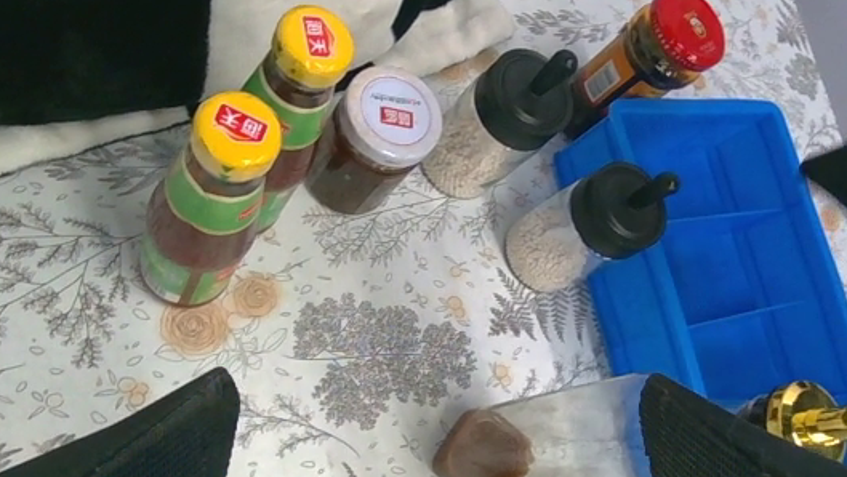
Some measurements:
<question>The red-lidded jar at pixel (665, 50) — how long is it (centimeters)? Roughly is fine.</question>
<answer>about 14 cm</answer>
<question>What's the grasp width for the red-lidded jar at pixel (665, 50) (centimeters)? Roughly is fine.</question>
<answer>about 5 cm</answer>
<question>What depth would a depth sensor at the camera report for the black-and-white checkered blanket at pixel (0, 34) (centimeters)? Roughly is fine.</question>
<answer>about 31 cm</answer>
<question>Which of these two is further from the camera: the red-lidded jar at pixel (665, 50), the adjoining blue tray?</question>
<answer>the adjoining blue tray</answer>
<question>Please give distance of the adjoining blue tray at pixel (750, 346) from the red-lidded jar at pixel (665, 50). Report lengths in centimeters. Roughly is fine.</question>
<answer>about 28 cm</answer>
